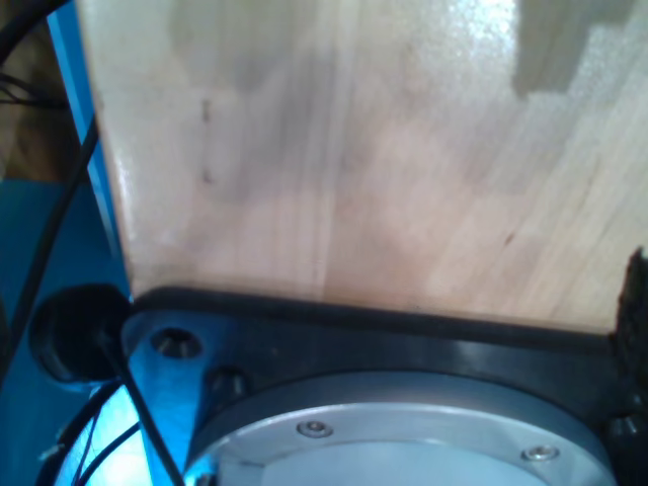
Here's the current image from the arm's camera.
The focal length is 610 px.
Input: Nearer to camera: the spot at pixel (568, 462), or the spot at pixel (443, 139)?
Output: The spot at pixel (443, 139)
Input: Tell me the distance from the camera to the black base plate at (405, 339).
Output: About 13.3 cm
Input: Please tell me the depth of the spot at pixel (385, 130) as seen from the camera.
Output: About 10.3 cm
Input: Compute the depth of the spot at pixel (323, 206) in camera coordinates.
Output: About 11.5 cm
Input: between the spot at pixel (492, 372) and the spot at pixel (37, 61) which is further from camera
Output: The spot at pixel (37, 61)
